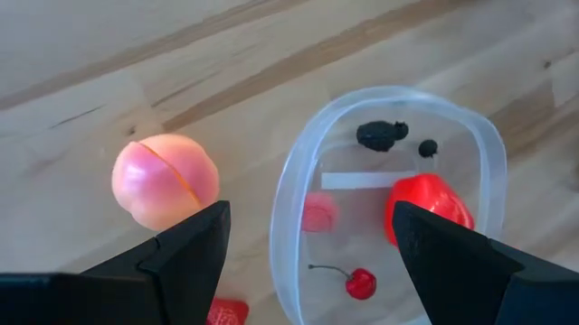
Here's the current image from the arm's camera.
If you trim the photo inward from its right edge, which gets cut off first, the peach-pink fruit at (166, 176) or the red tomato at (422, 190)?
the red tomato

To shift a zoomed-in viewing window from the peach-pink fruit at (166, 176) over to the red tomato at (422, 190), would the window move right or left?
right

